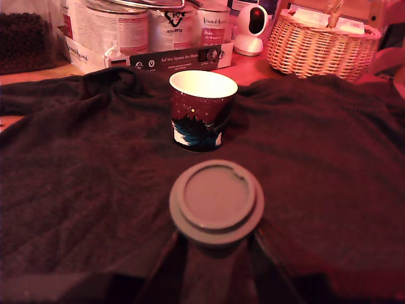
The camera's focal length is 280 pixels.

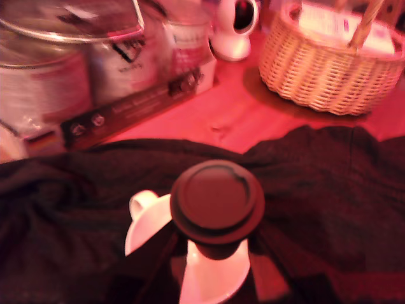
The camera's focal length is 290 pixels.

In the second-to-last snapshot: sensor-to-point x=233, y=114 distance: 41.6 cm
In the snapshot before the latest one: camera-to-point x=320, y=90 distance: 46.3 cm
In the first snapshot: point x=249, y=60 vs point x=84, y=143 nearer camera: point x=84, y=143
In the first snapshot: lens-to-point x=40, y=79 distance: 48.2 cm
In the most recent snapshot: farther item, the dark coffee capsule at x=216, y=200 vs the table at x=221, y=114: the table
